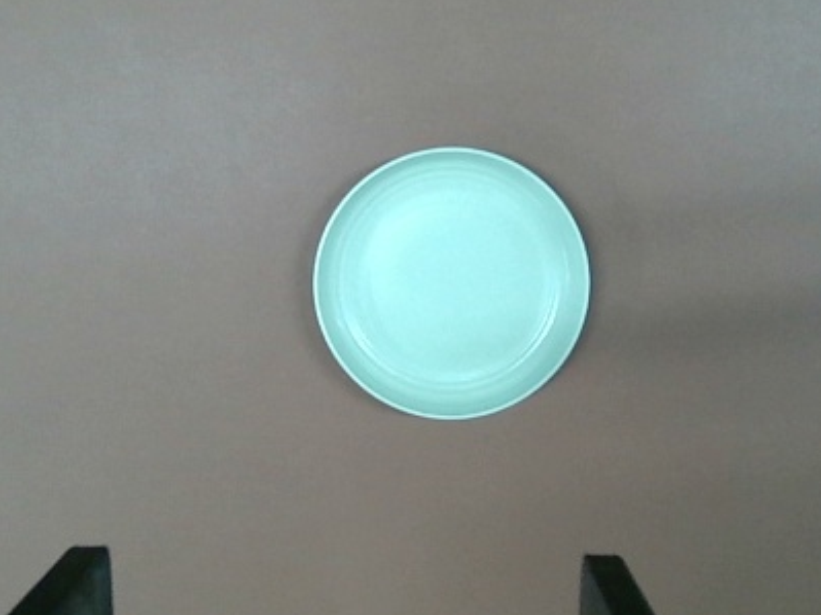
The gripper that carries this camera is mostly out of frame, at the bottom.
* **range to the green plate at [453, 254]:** 60 cm
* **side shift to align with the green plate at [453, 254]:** 5 cm right
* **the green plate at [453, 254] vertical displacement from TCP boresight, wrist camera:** 5 cm up
